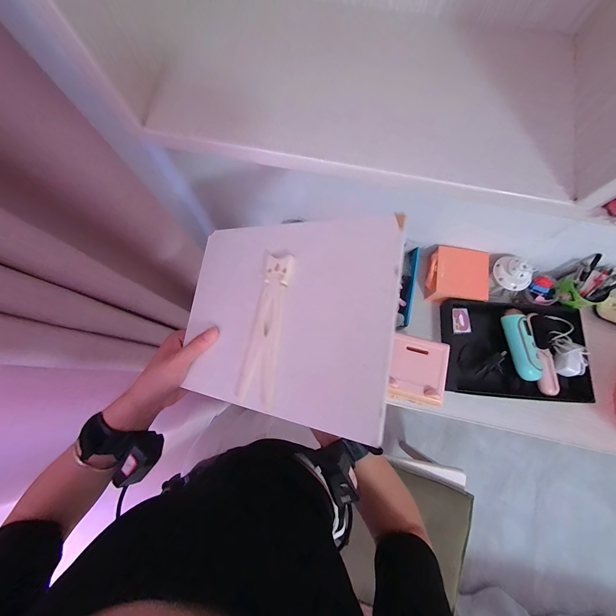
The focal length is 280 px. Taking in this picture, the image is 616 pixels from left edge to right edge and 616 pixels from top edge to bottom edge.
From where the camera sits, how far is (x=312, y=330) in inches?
10.33

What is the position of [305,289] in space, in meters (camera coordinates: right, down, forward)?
(-0.002, -0.018, 0.271)

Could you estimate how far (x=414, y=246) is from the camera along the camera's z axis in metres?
0.704

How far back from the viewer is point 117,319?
39.9cm

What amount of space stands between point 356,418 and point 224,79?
40.8 cm

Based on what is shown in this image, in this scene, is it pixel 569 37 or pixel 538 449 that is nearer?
pixel 569 37

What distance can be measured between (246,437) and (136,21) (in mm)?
527

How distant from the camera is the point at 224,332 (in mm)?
310

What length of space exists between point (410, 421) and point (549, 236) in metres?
1.012

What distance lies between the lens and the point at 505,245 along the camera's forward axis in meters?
0.640

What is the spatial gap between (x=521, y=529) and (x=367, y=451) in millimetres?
1472

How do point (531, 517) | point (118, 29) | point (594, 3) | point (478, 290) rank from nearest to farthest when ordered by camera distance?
point (118, 29), point (594, 3), point (478, 290), point (531, 517)

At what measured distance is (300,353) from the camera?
262 mm

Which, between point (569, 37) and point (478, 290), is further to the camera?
point (478, 290)

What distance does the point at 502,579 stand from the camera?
1.164 meters

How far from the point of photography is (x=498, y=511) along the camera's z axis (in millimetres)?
1226

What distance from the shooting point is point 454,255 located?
0.686 meters

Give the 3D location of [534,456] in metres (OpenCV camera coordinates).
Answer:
(1.041, 0.680, 1.271)

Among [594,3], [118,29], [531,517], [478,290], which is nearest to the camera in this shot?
[118,29]

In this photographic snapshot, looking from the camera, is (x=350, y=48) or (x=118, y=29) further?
(x=350, y=48)

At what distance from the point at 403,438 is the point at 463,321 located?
883 mm

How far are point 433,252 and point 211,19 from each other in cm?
60.9

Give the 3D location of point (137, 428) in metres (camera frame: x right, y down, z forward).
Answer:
(-0.201, 0.142, 0.326)
